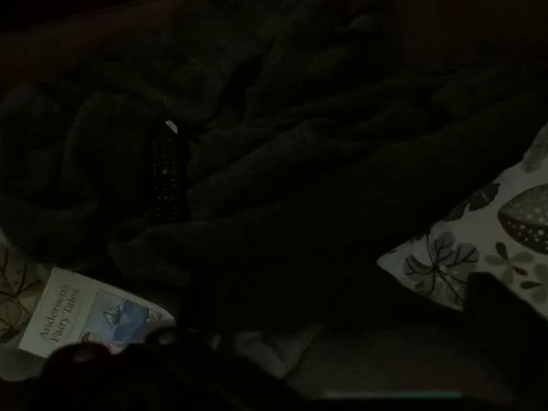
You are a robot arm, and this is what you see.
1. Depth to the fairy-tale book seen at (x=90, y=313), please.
The fairy-tale book seen at (x=90, y=313) sits about 65.9 cm away.
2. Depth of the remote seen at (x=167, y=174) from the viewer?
Roughly 67.9 cm.
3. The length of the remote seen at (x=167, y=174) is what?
Probably 14.9 cm.
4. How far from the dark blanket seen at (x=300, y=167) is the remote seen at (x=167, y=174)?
roughly 19.7 cm
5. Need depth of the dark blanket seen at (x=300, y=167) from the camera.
61.3 cm.
